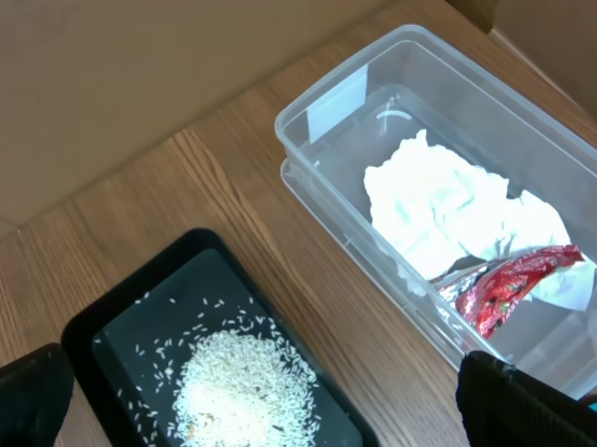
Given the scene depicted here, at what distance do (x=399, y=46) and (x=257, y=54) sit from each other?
16.5 centimetres

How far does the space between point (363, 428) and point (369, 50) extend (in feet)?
1.170

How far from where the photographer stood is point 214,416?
0.377m

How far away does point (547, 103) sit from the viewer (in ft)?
1.634

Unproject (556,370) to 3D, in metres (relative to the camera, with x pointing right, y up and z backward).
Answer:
(0.231, -0.132, -0.379)

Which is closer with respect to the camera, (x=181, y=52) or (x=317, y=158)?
(x=181, y=52)

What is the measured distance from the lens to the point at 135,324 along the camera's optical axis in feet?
1.346

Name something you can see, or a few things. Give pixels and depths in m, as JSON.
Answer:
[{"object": "white napkin", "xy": [453, 203], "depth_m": 0.428}, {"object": "red wrapper", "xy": [509, 284], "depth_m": 0.380}, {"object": "black tray", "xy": [136, 325], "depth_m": 0.410}]

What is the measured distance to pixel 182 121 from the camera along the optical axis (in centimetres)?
49.2

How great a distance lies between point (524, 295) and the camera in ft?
1.251

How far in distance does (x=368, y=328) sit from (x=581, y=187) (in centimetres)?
23.2

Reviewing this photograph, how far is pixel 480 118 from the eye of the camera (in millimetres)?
423

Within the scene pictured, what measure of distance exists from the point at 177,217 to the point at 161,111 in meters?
0.124

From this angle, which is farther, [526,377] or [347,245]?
[347,245]

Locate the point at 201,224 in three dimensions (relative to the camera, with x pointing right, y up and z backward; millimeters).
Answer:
(-110, -1, -451)

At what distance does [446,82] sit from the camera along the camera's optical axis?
42.5 centimetres

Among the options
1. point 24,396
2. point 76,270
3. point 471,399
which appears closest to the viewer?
point 24,396

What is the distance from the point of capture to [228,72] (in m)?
0.476
